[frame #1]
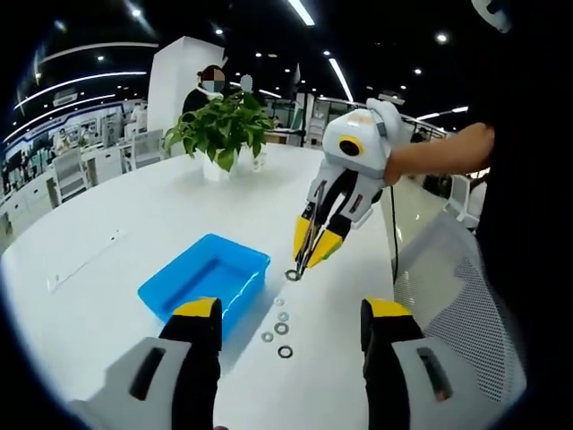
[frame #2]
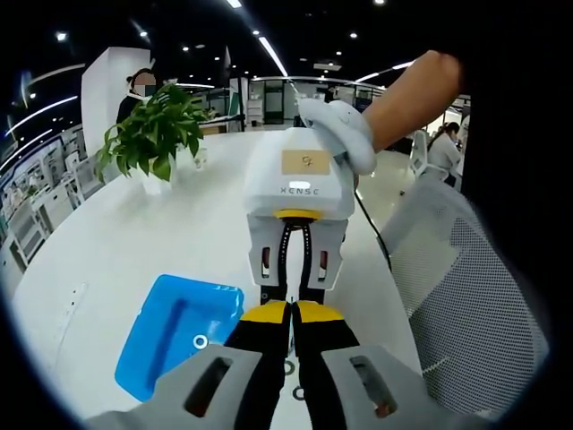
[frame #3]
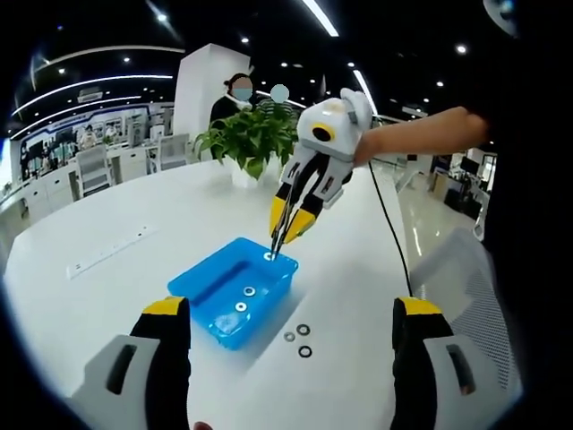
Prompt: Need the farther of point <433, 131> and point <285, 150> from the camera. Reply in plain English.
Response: It would be point <285, 150>.

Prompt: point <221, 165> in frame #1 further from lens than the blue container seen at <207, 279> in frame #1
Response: Yes.

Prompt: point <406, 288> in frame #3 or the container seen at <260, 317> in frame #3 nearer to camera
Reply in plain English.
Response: Closer: the container seen at <260, 317> in frame #3

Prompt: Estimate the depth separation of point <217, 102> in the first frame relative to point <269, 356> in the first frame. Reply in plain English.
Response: Point <217, 102> in the first frame is 0.393 m farther back.

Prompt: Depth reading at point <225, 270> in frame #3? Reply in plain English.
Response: 0.307 m from the camera.

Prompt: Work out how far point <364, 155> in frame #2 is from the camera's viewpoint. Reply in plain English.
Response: I'd estimate 0.098 m.

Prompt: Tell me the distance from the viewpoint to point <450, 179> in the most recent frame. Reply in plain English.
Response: Maybe 3.646 m.

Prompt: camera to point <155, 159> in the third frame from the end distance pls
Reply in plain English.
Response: That's 1.945 m.

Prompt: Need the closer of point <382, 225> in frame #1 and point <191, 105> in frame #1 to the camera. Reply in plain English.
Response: I'd say point <382, 225> in frame #1.

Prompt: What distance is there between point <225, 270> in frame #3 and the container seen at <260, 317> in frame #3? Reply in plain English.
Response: Roughly 0.116 m.

